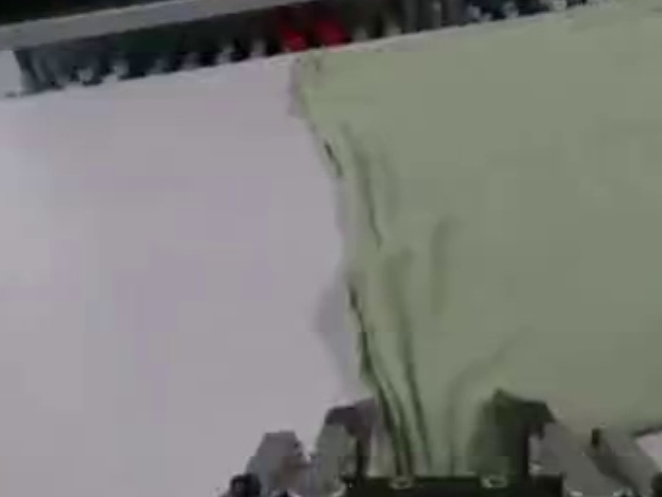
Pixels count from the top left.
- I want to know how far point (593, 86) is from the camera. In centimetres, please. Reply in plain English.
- Point (593, 86) has a depth from the camera of 46.2 centimetres.
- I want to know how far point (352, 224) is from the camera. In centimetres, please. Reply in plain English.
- Point (352, 224) has a depth from the camera of 35.6 centimetres.
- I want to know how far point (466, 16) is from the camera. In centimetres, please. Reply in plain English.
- Point (466, 16) has a depth from the camera of 125.9 centimetres.
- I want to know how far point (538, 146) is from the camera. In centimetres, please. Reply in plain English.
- Point (538, 146) has a depth from the camera of 39.8 centimetres.
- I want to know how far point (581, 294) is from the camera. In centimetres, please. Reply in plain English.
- Point (581, 294) has a depth from the camera of 27.4 centimetres.
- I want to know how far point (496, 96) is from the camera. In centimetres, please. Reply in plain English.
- Point (496, 96) has a depth from the camera of 47.3 centimetres.
